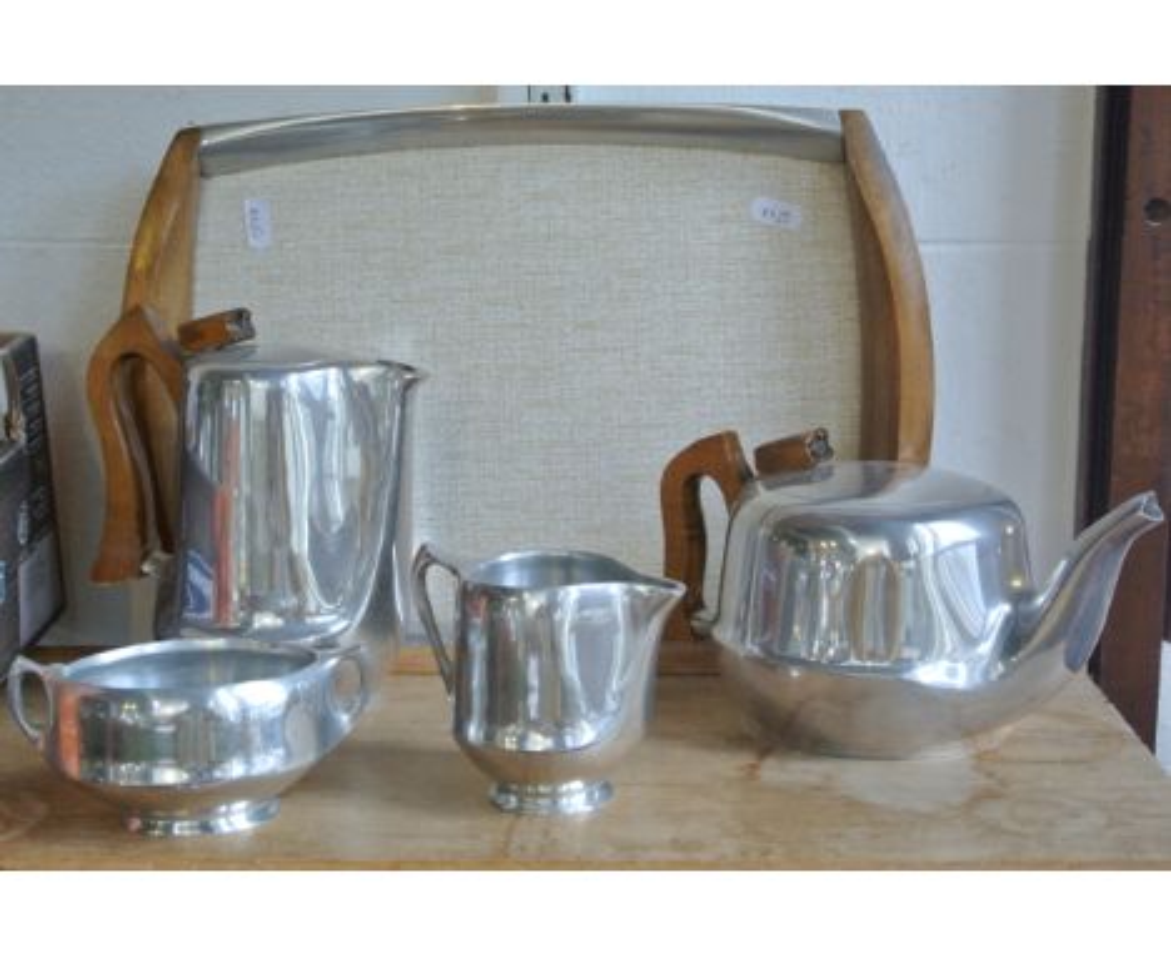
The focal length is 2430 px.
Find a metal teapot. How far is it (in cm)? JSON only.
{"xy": [884, 596], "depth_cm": 124.6}
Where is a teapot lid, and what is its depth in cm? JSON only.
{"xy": [876, 491], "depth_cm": 128.9}
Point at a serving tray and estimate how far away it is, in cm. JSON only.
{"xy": [554, 294], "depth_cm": 144.0}
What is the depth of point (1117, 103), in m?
1.489
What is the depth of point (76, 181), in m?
1.527
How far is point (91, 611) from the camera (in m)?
1.582
